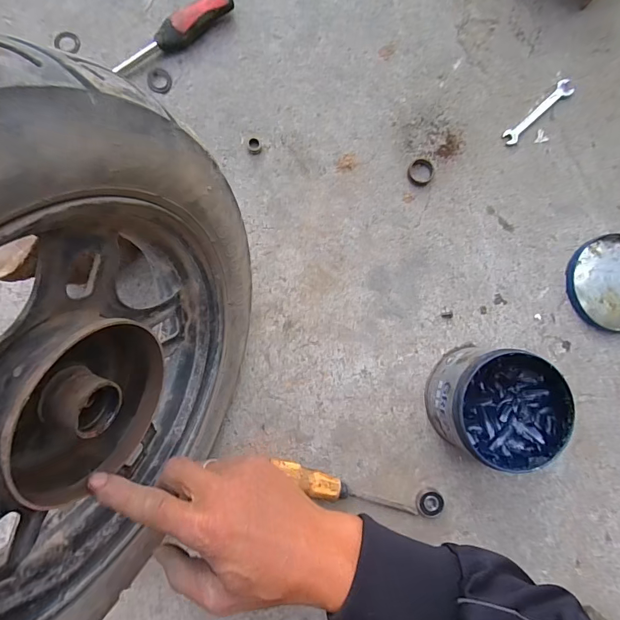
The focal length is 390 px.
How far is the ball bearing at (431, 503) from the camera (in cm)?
46.4
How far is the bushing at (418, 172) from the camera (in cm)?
49.0
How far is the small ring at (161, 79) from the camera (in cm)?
47.3
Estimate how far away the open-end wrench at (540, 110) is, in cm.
51.1
